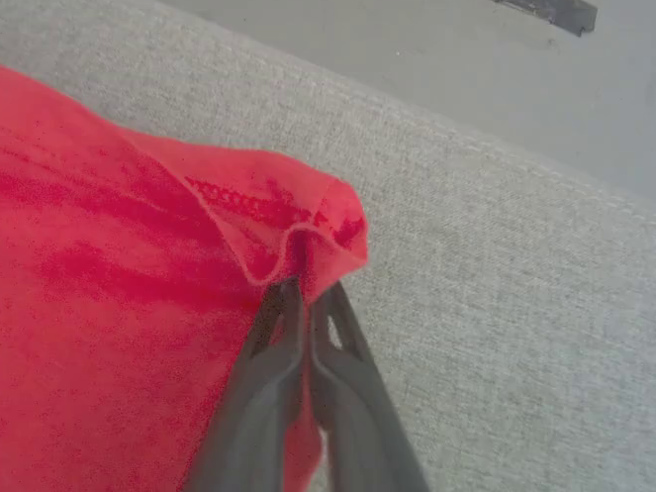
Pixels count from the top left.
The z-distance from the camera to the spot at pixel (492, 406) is 14 cm.
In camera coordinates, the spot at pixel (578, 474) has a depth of 15 cm.
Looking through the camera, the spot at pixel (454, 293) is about 14 cm away.
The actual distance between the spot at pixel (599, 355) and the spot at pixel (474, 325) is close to 4 cm.
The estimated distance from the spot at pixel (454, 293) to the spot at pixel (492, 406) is 3 cm.
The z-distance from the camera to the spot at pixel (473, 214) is 15 cm.
